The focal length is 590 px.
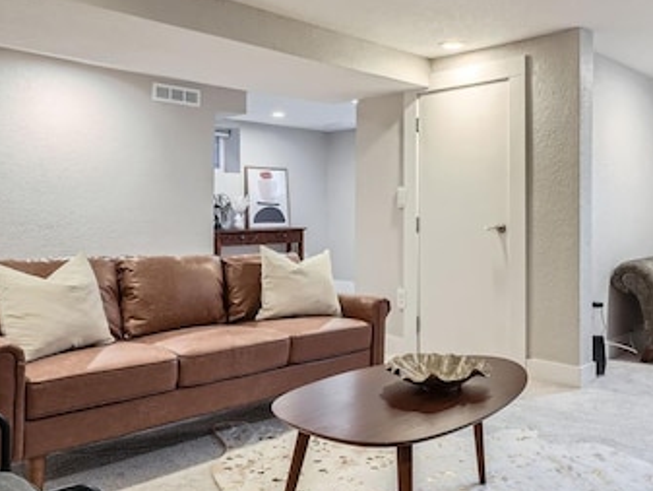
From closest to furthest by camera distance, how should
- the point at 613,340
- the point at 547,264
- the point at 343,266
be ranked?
the point at 547,264 < the point at 613,340 < the point at 343,266

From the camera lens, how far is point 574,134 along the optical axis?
3521mm

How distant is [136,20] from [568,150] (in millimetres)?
2548

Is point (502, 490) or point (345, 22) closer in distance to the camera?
point (502, 490)

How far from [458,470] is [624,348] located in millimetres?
2572

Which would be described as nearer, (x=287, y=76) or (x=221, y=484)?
(x=221, y=484)

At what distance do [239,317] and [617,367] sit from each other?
2634mm

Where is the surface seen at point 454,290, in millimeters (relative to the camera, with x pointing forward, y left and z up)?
(4265, -946, -325)

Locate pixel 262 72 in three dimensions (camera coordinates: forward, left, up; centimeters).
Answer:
(405, 41, 116)

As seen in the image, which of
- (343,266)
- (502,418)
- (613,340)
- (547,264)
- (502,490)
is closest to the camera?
(502,490)

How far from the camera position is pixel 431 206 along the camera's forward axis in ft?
14.4

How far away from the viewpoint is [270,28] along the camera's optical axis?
11.4 feet

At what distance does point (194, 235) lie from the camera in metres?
5.53

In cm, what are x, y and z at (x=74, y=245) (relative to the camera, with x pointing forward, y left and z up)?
(489, 186, 1)

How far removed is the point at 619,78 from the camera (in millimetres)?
4335

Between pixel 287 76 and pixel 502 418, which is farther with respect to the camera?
pixel 287 76

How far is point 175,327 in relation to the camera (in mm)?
3419

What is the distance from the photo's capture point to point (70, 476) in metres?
2.76

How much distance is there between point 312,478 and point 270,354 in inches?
30.2

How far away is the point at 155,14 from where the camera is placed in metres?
3.05

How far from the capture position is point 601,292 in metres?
4.27

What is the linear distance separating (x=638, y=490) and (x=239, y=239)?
5278 mm

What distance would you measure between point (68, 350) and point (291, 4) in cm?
208
